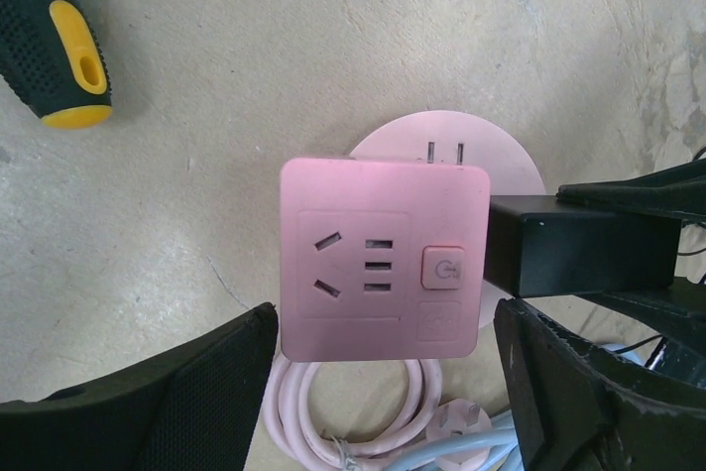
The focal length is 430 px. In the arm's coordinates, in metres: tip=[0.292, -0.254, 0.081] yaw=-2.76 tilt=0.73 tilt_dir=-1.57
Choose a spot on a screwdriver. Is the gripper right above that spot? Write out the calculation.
Screwdriver: pixel (46, 55)
Spot straight below the gripper: (393, 306)
Gap right in the picture ≈ -0.104 m
Gap up in the picture ≈ 0.082 m
Picture right, in the arm's axes = (cos(yaw), sin(yaw)) = (cos(-2.76), sin(-2.76)) = (-0.928, -0.372)
Picture up, in the arm's axes = (-sin(yaw), cos(yaw)) = (0.372, -0.928)
Move = gap right × picture right + gap up × picture up = -0.104 × (-0.928, -0.372) + 0.082 × (0.372, -0.928) = (0.127, -0.037) m
New position = tip + move = (0.292, -0.254) + (0.127, -0.037) = (0.419, -0.291) m
Length of the move = √(0.127² + (-0.037)²) = 0.132 m
Lined up (within 0.02 m)? 0.132 ≥ 0.02, so no
